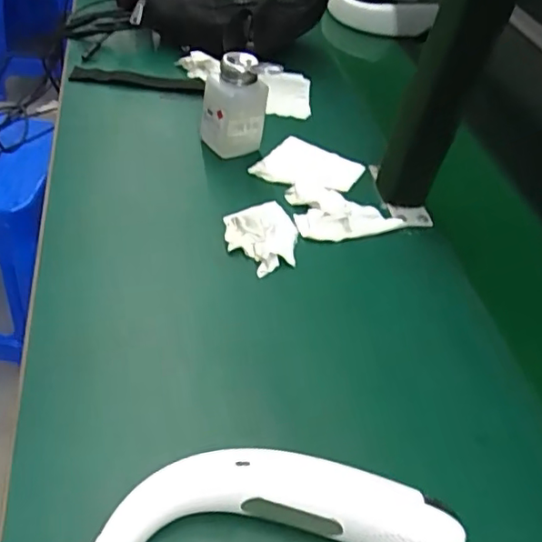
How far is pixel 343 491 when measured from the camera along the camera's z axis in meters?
0.346

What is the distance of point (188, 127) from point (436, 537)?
1.579 feet

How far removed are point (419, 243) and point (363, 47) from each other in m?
0.541

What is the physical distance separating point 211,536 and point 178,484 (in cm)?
4.2

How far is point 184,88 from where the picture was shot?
729 millimetres

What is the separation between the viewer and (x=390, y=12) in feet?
3.171

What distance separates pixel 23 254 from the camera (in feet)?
3.175

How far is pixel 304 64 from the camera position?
2.708ft

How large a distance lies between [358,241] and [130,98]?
343 millimetres

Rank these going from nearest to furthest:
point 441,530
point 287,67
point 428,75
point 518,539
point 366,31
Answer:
1. point 441,530
2. point 518,539
3. point 428,75
4. point 287,67
5. point 366,31

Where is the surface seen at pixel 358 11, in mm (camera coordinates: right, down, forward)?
(144, -430, 960)

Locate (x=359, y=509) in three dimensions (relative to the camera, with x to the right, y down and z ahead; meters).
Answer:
(0.049, 0.134, 0.342)

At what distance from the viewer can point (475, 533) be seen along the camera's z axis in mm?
384

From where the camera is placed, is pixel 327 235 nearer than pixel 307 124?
Yes

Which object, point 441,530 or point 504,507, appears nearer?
point 441,530

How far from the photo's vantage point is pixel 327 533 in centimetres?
35.5

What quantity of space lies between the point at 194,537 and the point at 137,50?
0.677m

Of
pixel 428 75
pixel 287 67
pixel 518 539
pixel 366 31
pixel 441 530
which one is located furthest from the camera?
pixel 366 31

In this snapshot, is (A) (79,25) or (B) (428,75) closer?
(B) (428,75)

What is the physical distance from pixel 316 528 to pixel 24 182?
2.668ft

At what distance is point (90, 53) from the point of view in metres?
0.758

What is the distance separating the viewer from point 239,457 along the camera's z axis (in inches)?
13.67

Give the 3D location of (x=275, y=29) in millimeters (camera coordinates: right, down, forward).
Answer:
(6, -333, 790)
